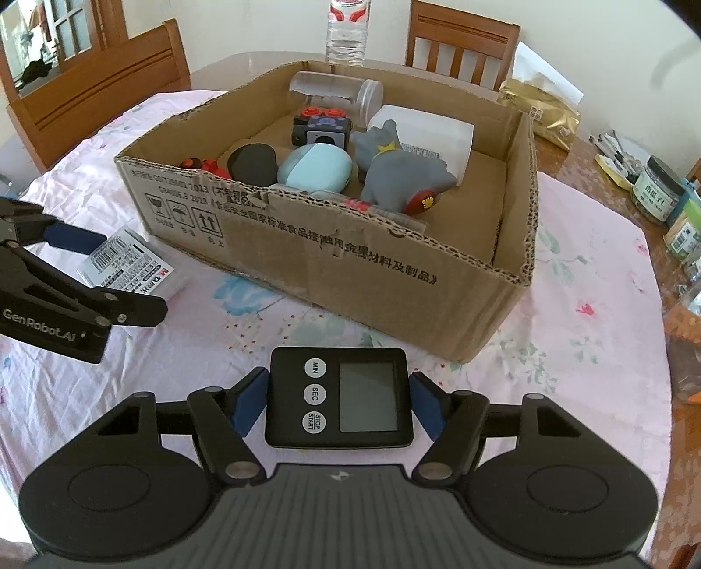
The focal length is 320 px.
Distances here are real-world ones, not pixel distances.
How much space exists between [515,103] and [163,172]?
1.518 feet

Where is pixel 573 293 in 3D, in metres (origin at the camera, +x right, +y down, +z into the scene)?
(0.182, -0.005, 0.207)

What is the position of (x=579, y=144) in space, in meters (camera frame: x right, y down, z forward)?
(0.402, -0.262, 0.389)

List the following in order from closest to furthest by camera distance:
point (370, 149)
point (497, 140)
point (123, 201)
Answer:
1. point (370, 149)
2. point (123, 201)
3. point (497, 140)

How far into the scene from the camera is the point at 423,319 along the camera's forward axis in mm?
152

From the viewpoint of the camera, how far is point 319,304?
0.186m

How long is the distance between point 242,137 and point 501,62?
3.506ft

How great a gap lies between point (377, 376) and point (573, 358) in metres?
0.146

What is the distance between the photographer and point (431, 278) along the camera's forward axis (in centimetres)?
12.9

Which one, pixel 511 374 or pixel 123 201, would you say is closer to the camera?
pixel 511 374

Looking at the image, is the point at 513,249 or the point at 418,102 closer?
the point at 513,249

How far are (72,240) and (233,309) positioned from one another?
0.457ft

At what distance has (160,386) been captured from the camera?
0.532 feet

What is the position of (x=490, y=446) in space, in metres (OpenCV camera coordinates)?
(0.076, 0.074, 0.141)

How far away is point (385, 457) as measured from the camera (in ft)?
0.483

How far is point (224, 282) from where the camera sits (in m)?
0.205

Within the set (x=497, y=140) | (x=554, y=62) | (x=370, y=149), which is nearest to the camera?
(x=370, y=149)

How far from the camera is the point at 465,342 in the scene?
151 millimetres

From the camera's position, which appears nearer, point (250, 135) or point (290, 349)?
point (290, 349)

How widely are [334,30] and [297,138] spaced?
0.960 ft

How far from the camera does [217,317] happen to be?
0.623 ft

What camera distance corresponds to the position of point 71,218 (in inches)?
9.50

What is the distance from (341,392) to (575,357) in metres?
0.164
